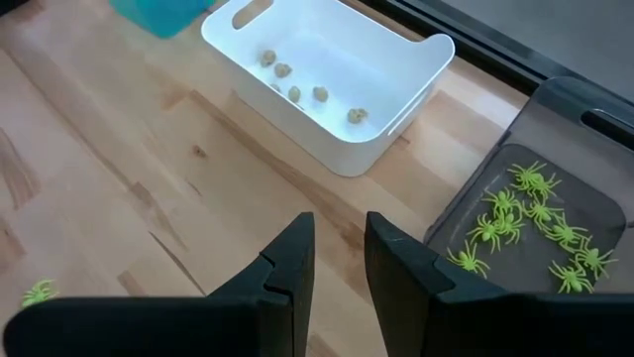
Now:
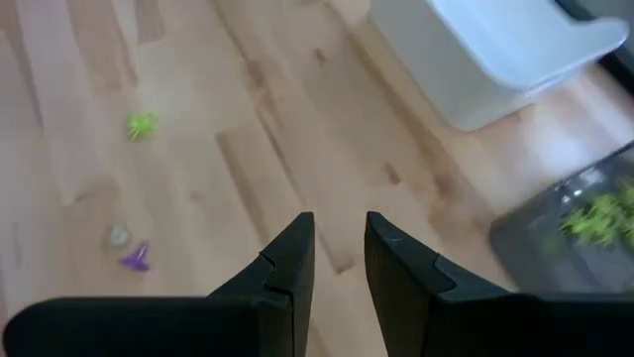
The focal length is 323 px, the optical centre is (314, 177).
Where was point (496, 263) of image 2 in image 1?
hidden
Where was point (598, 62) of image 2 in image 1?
[460, 56]
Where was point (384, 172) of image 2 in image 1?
hidden
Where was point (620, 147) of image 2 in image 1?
[502, 134]
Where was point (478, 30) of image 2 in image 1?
[342, 66]
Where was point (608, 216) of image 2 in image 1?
[511, 210]
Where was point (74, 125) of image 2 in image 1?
out of view
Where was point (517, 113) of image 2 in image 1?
[401, 136]
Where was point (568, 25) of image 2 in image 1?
[411, 45]
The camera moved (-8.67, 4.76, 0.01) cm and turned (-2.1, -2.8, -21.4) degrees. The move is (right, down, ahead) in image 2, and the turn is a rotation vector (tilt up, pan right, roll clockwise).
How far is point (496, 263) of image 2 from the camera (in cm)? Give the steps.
In image 1: hidden, so can't triangulate
Depth ≈ 25.8 cm
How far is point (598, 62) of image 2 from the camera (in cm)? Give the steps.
In image 1: (460, 56)
Lens distortion: small
Corrected for the turn = (460, 56) rotated by (2.1, 2.8, 21.4) degrees = (519, 107)
Disparity in x = 519 - 598 = -79 px
Pixels from centre = 519 - 314 = 205 px
Depth = (focal length · move right - pixels from centre · move ahead) / disparity = (323 · (-8.67) - 205 · 0.01) / (-79) = (-2800.41 - 2.05) / (-79) = -2802.46 / (-79) = 35.5 cm
